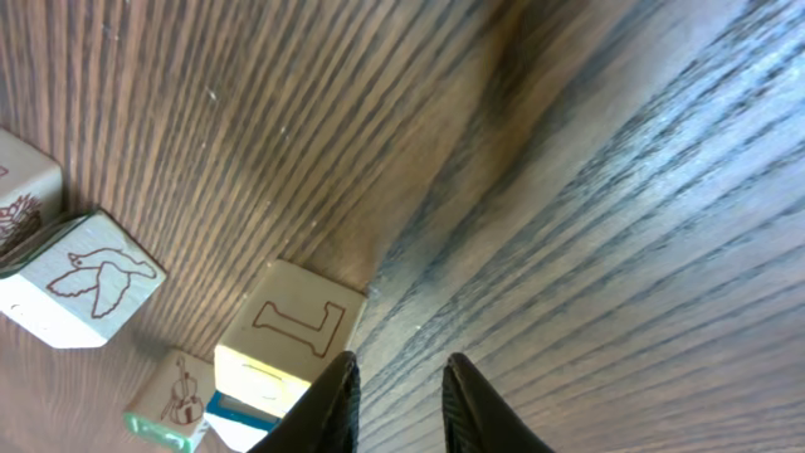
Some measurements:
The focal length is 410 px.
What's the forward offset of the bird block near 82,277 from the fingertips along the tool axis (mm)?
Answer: About 31 mm, forward only.
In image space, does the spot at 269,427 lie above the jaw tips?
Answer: No.
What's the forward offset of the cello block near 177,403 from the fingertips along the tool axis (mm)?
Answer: About 54 mm, forward only.
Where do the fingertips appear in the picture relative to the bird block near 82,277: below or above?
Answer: The fingertips appear below the bird block near 82,277 in the picture.
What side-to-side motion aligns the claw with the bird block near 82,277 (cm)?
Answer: Maybe 9.5 cm left.
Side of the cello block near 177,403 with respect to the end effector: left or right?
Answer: Hmm, left.
